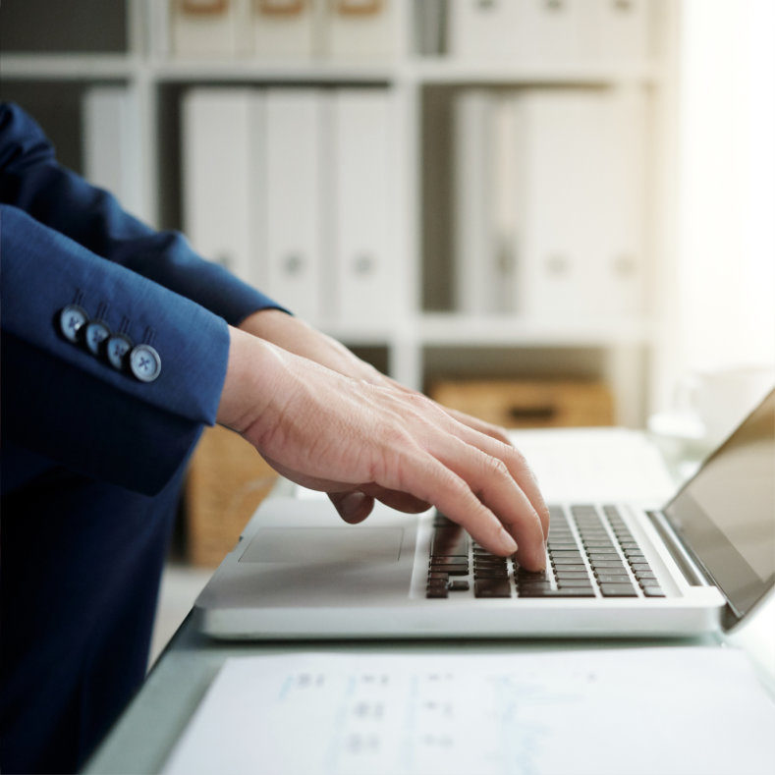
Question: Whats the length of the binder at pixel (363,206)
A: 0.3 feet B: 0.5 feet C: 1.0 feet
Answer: C: 1.0 feet

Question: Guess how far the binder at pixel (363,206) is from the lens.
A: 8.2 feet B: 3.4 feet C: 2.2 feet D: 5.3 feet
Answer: D: 5.3 feet

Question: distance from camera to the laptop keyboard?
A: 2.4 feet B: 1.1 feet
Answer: A: 2.4 feet

